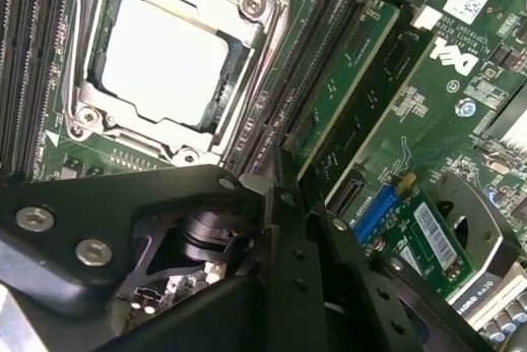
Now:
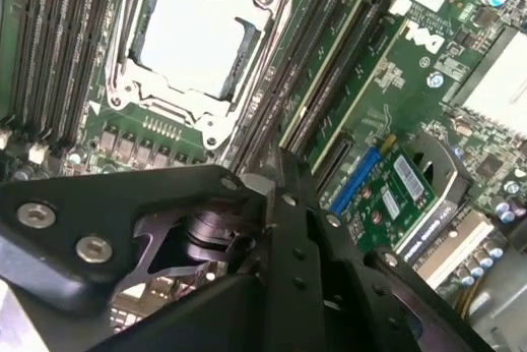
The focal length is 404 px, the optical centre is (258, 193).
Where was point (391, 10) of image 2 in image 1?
[414, 24]
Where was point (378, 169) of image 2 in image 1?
[393, 215]
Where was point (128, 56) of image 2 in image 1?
[87, 78]
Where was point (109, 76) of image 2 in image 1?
[66, 102]
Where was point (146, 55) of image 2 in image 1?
[108, 77]
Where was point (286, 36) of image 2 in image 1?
[282, 53]
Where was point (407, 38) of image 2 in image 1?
[432, 56]
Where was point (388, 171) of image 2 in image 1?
[407, 220]
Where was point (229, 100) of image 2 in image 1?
[212, 131]
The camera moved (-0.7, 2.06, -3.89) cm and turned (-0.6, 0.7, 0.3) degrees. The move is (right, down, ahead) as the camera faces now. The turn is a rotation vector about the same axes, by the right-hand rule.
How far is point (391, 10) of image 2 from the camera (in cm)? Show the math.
Match in image 1: (414, 24)
Lens distortion: small
With the camera's turn undone = (414, 24) rotated by (0.6, -0.7, -0.3) degrees = (408, 19)
Shift in x = 408 - 391 = 17 px
Pixels from centre = 408 - 258 = 150 px
Depth = (focal length * move right - pixels from centre * move ahead) / shift = (404 * (-0.7) - 150 * (-3.89)) / 17 = (-282.8 - (-583.5)) / 17 = 300.7 / 17 = 17.7 cm
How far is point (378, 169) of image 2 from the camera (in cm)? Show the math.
Match in image 1: (393, 215)
Lens distortion: small
With the camera's turn undone = (393, 215) rotated by (0.6, -0.7, -0.3) degrees = (388, 210)
Shift in y = 210 - 169 = 41 px
Pixels from centre = 210 - 193 = 17 px
Depth = (focal length * move down - pixels from centre * move ahead) / shift = (404 * 2.06 - 17 * (-3.89)) / 41 = (832.24 - (-66.13)) / 41 = 898.37 / 41 = 21.9 cm
